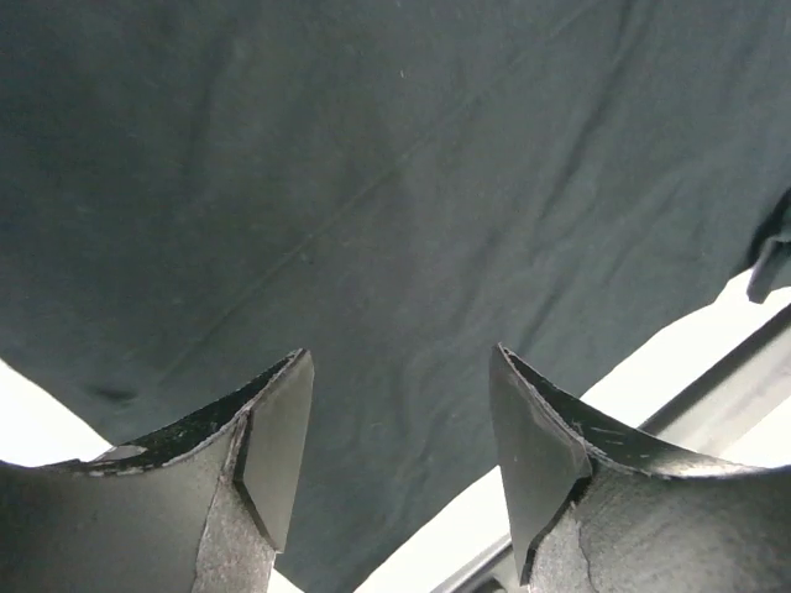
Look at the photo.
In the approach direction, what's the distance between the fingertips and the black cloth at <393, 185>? about 3.2 inches
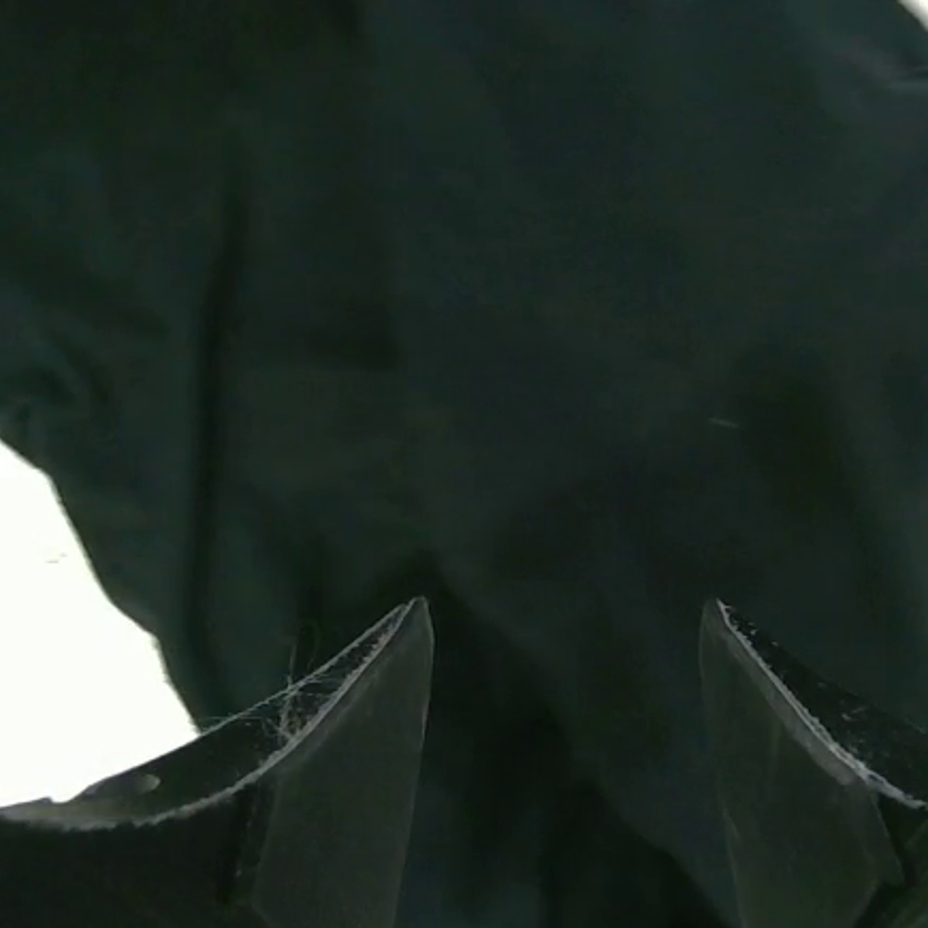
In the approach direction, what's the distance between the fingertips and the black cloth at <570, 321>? about 3.4 inches
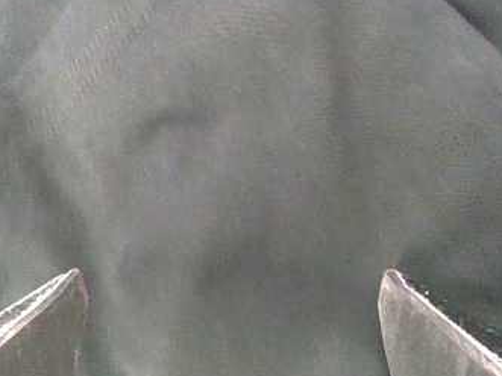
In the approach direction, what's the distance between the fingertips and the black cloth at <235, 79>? about 2.0 inches
